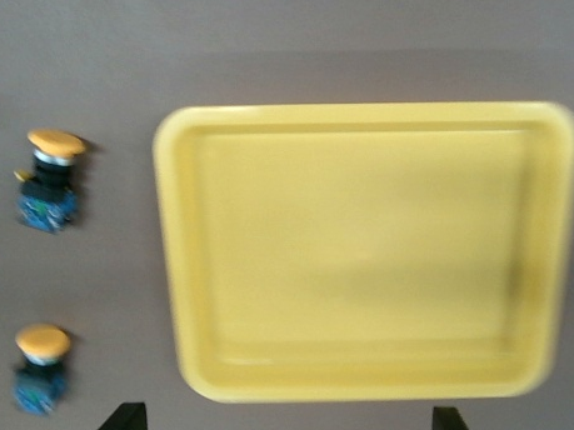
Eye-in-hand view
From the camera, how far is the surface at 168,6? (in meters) I'd say 0.390 meters.
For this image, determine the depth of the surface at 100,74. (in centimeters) I'd estimate 40.8 centimeters.
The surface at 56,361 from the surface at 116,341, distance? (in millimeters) ~56 millimeters
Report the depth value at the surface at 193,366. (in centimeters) About 44.2 centimeters.
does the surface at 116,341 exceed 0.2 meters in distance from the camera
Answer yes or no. Yes
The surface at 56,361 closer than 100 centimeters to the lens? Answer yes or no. Yes
